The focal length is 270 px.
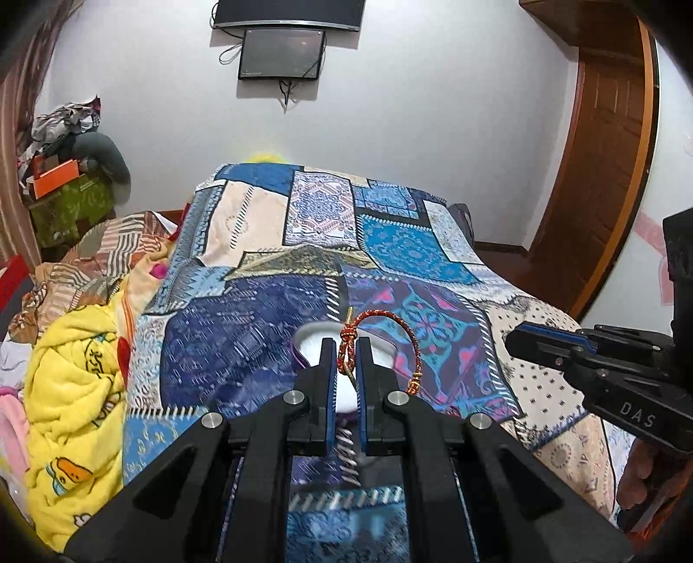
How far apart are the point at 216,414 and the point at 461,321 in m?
0.32

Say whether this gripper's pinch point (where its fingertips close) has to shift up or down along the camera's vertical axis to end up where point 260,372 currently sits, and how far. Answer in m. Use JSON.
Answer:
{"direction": "down", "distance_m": 0.054}

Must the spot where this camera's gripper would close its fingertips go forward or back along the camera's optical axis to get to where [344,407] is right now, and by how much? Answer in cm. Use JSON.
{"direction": "forward", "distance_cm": 6.2}

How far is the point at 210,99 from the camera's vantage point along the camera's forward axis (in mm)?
1001

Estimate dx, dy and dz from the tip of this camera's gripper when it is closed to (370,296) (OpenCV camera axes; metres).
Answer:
(0.029, -0.014, 0.198)

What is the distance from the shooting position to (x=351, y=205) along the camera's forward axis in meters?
0.69

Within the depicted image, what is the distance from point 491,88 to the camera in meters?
1.17

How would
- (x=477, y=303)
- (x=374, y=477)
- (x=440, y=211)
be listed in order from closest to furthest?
(x=374, y=477)
(x=477, y=303)
(x=440, y=211)

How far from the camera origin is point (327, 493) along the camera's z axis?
5.92 inches

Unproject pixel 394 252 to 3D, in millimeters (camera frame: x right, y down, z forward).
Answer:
(109, -62, 608)

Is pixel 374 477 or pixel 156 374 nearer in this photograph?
pixel 374 477

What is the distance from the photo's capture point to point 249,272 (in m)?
0.38

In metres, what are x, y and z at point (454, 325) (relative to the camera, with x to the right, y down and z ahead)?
(0.137, 0.059, 0.317)

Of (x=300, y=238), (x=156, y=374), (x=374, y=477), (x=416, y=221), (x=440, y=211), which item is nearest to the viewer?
(x=374, y=477)

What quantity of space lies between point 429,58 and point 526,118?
851 millimetres

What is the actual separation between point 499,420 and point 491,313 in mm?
164

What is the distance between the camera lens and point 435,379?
26.7 cm

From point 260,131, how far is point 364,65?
65.2 cm

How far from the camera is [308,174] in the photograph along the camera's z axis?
2.415 feet

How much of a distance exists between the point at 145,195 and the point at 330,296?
156.0cm

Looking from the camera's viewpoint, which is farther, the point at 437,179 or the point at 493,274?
the point at 437,179

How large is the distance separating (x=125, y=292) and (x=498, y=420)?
1.943ft

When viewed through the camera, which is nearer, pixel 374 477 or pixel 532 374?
pixel 374 477

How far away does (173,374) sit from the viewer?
0.704 ft

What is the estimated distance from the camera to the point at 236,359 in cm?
22.5

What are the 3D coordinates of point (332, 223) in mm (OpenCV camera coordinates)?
(-36, -133, 629)

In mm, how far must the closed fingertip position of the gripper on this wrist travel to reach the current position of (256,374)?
144
